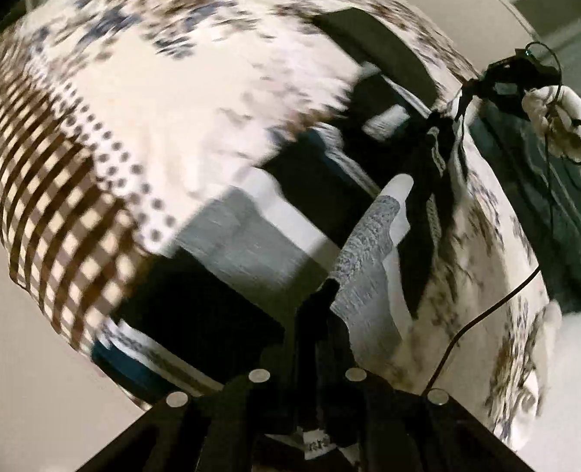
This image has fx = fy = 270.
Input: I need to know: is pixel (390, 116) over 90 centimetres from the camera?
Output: No
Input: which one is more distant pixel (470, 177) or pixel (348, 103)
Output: Pixel (470, 177)
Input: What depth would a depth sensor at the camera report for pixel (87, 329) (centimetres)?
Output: 16.1 centimetres
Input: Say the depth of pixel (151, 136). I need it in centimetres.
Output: 22.8 centimetres
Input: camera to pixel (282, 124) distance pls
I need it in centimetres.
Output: 29.7 centimetres
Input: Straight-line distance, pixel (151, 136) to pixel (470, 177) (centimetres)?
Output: 60.5 centimetres
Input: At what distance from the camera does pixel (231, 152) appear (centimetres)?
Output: 25.9 centimetres
